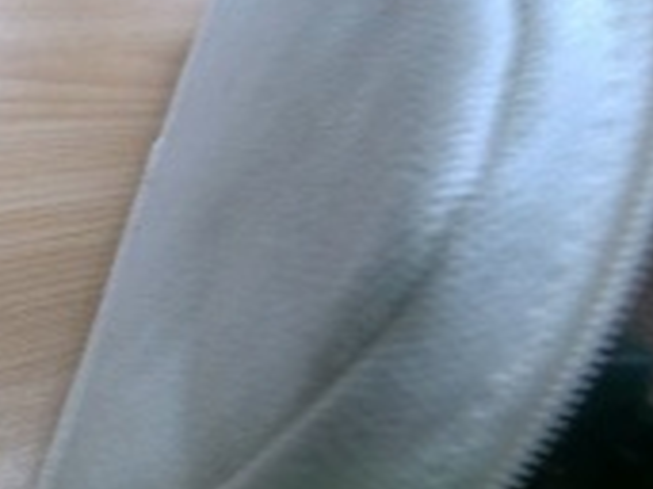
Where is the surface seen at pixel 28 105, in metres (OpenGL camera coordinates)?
(-0.079, 0.038, -0.211)

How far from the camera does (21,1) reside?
24.0cm

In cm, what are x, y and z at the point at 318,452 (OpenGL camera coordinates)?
(-0.1, -1.8, -7.4)

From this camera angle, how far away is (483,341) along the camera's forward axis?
7.0 cm

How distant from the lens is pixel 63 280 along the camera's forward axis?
0.18 m

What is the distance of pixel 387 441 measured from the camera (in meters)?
0.07

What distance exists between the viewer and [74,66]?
229mm

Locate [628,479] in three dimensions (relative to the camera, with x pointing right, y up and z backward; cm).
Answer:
(2.7, -2.2, -8.5)

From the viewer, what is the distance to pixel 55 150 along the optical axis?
0.20 m

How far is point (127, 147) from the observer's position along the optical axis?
21.5 centimetres

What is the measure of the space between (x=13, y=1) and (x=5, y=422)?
0.14m

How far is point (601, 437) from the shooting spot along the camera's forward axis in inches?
3.30

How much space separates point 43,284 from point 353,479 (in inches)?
4.75

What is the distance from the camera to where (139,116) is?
0.23m
